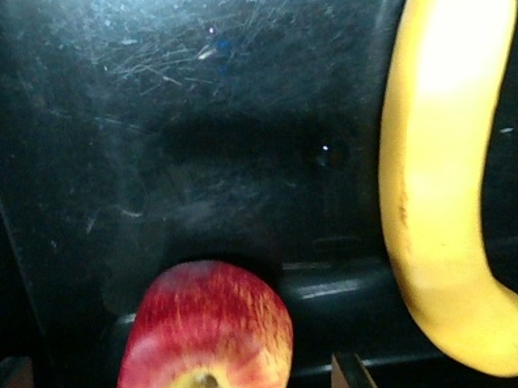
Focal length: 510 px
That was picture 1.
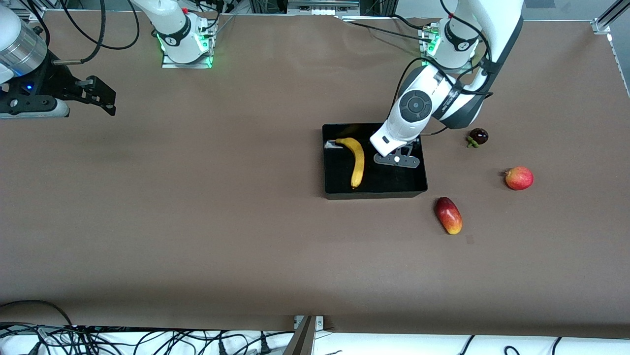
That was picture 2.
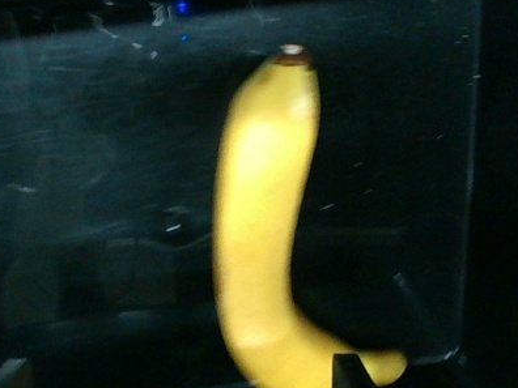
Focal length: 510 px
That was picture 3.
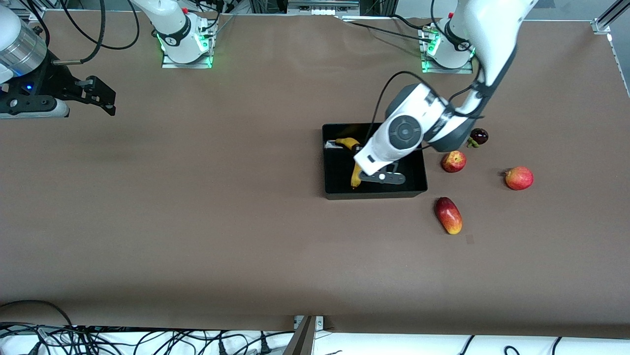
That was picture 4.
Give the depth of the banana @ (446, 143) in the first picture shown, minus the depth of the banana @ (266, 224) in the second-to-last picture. -0.037 meters
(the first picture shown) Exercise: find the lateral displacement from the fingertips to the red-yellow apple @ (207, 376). 0.007 meters right
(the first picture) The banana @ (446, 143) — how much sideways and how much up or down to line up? 0.092 meters right, then 0.072 meters up
